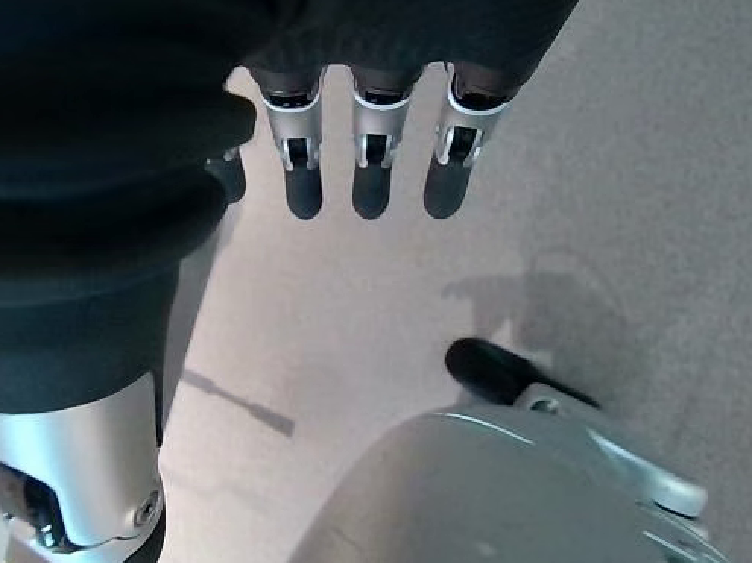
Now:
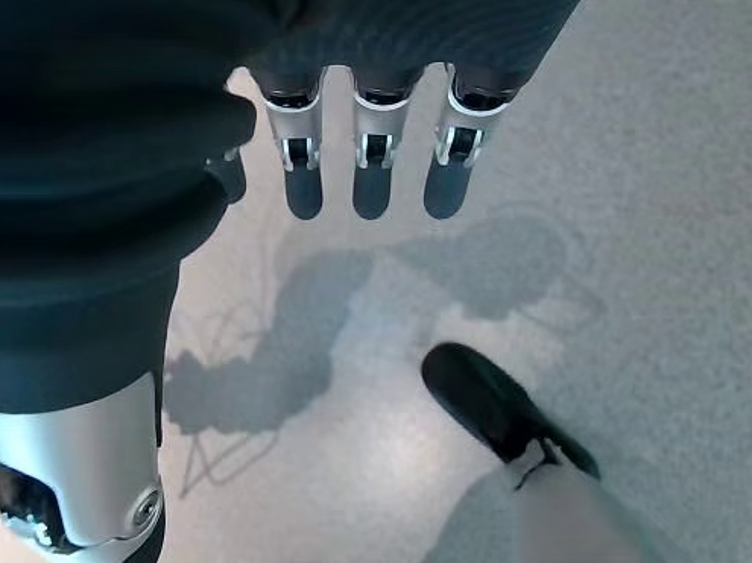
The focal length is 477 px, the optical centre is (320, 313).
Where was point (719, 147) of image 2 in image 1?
[625, 150]
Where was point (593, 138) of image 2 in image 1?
[531, 164]
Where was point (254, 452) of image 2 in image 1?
[326, 464]
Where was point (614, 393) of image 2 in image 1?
[599, 349]
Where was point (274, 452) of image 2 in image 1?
[343, 460]
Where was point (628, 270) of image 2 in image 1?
[583, 253]
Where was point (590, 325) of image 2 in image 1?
[566, 301]
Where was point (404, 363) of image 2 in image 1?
[431, 362]
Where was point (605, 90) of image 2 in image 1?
[531, 128]
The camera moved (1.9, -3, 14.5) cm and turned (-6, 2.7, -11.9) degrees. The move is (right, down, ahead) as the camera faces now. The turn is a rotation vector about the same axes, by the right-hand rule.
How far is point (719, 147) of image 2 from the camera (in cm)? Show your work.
Same point in image 1: (625, 150)
Lens distortion: small
With the camera's turn undone = (625, 150) rotated by (6, -2.7, 11.9) degrees = (636, 164)
Disparity in x = 636 - 719 = -83 px
Pixels from centre = 636 - 320 = 316 px
Depth = (focal length * move right - pixels from centre * move ahead) / disparity = (477 * 1.9 - 316 * 14.5) / (-83) = (906.3 - 4582) / (-83) = -3675.7 / (-83) = 44.3 cm
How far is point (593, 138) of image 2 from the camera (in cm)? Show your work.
Same point in image 1: (531, 164)
Lens distortion: small
With the camera's turn undone = (531, 164) rotated by (6, -2.7, 11.9) degrees = (543, 157)
Disparity in x = 543 - 593 = -50 px
Pixels from centre = 543 - 320 = 223 px
Depth = (focal length * move right - pixels from centre * move ahead) / disparity = (477 * 1.9 - 223 * 14.5) / (-50) = (906.3 - 3233.5) / (-50) = -2327.2 / (-50) = 46.5 cm
